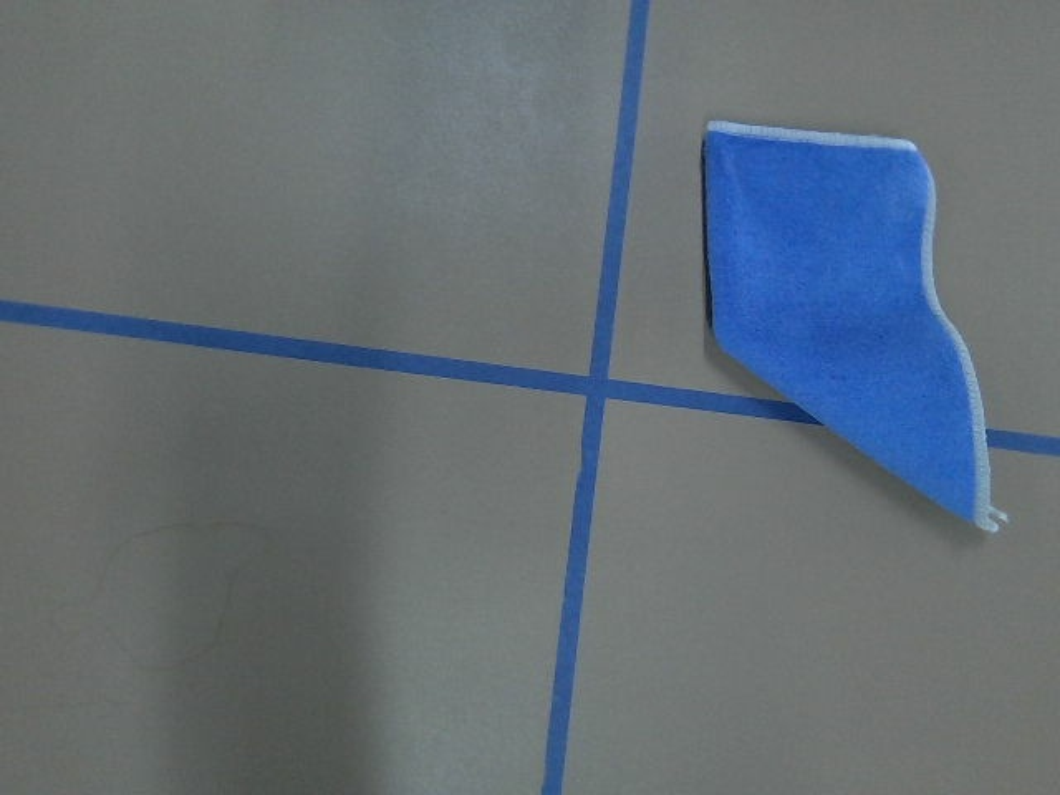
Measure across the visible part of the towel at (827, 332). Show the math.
Physical size: about 12.0 cm
Edges: (731, 354), (939, 307)
Size in the image = sqrt((939 - 731)^2 + (354 - 307)^2) = 213 px
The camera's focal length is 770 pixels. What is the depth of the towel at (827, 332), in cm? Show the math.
Distance from the camera = focal length * physical size / size in the image = 770 * 12.0 / 213 = 43.4 cm
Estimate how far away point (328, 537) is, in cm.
37.9
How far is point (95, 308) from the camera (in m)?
0.37
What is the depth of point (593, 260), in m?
0.40
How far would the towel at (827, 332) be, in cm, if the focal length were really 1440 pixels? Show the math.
Distance from the camera = focal length * physical size / size in the image = 1440 * 12.0 / 213 = 81.1 cm
